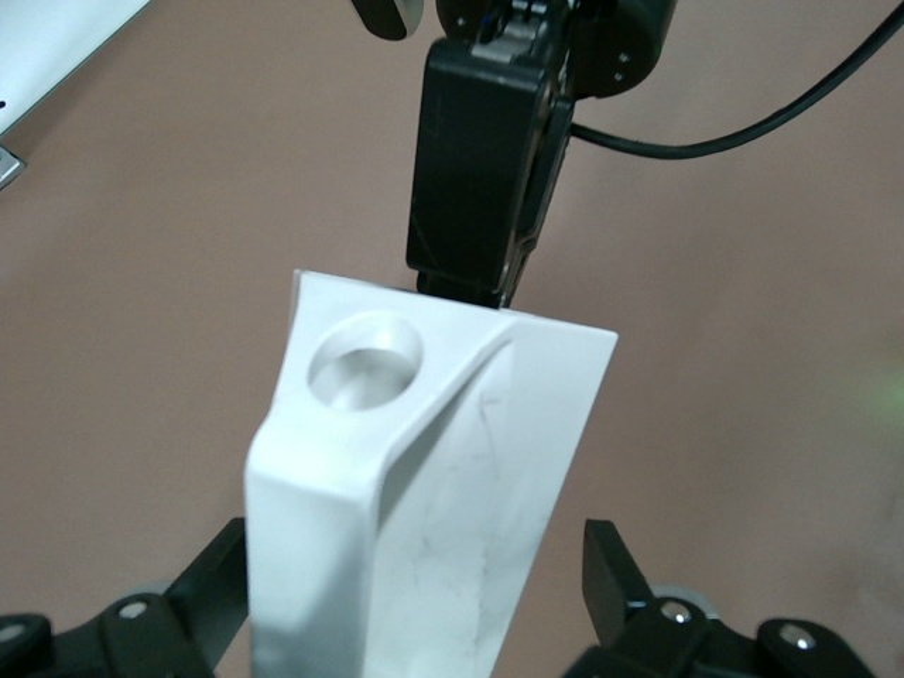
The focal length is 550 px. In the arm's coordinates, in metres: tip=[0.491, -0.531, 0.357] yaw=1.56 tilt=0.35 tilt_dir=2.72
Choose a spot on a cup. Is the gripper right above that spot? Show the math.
Cup: at (425, 495)
Spot straight below the gripper: (422, 552)
Gap right in the image ≈ 0.000 m
Gap up in the image ≈ 0.018 m
Image right, in the arm's axes = (cos(yaw), sin(yaw)) = (cos(1.56), sin(1.56)) = (0.011, 1.000)
Image up, in the arm's axes = (-sin(yaw), cos(yaw)) = (-1.000, 0.011)
Move = gap right · image right + gap up · image up = 0.000 · (0.011, 1.000) + 0.018 · (-1.000, 0.011) = (-0.018, 0.000) m
New position = tip + move = (0.491, -0.531) + (-0.018, 0.000) = (0.473, -0.531) m
Length of the move = √((-0.018)² + 0.000²) = 0.018 m
Lined up (within 0.02 m)? 0.018 < 0.02, so yes
